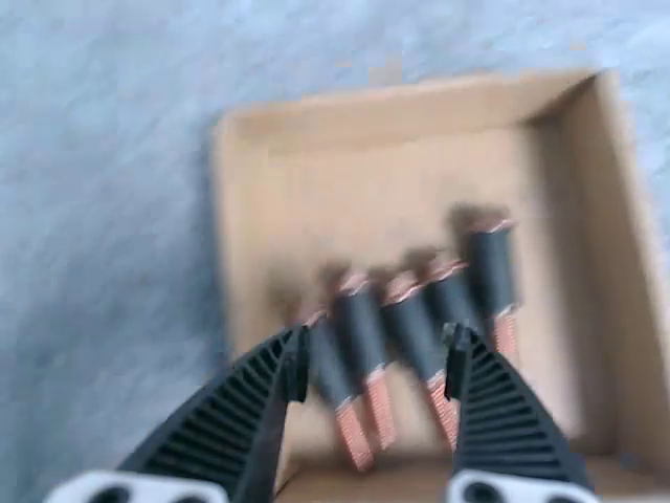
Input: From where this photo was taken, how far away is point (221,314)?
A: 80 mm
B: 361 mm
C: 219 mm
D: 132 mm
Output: C
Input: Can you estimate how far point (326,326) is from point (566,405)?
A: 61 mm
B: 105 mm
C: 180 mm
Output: B
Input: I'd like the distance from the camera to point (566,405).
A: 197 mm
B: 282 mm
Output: A
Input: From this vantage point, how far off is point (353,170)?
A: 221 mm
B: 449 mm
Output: A
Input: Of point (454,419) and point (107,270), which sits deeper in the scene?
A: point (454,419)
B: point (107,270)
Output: B
